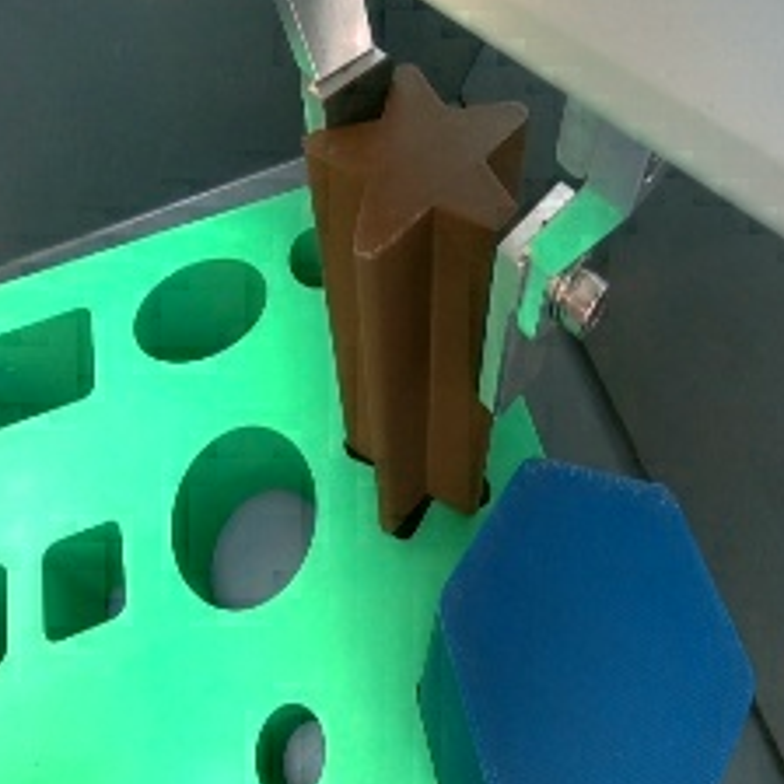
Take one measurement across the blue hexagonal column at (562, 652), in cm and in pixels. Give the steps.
Physical size ≈ 4.8 cm
Edges: (439, 623), (749, 697)
Size in the image = √((749 - 439)² + (697 - 623)²) = 319 px
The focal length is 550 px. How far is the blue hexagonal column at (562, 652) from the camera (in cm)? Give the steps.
Distance from the camera = focal length · physical size / size in the image = 550 · 4.8 / 319 = 8.3 cm
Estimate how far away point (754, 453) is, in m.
0.225
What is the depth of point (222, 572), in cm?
23.6
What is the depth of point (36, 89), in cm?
26.1
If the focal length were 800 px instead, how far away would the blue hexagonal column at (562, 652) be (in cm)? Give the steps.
Distance from the camera = focal length · physical size / size in the image = 800 · 4.8 / 319 = 12.0 cm
